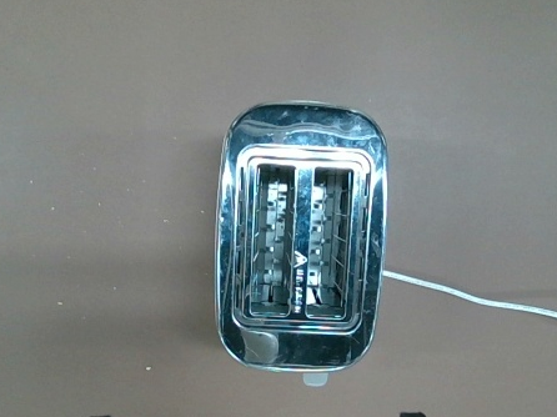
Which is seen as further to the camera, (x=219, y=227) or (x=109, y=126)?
(x=109, y=126)

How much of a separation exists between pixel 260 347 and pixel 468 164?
365 millimetres

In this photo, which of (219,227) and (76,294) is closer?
(219,227)

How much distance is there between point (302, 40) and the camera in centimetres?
61.3

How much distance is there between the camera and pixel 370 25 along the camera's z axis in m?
0.613

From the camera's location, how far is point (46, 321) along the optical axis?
2.037 feet

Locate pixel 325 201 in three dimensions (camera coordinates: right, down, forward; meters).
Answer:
(0.044, -0.006, 0.458)

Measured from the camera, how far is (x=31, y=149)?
61.6 centimetres

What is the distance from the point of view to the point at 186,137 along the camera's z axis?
0.616 m

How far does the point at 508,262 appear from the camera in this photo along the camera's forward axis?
0.618 metres

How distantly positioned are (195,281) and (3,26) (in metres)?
0.391

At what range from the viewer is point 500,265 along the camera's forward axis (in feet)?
2.028

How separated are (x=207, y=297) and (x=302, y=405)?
19.1 cm

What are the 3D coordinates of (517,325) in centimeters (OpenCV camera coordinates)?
(31.7, 15.4, 62.0)

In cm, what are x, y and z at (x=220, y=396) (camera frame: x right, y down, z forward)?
(-7.7, 24.9, 62.4)

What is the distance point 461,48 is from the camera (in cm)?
61.2

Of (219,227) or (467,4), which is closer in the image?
(219,227)

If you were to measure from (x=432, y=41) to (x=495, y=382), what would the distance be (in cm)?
45.1

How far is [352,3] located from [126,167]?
34.7cm

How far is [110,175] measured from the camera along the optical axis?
0.617 m

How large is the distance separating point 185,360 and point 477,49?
54.4 cm
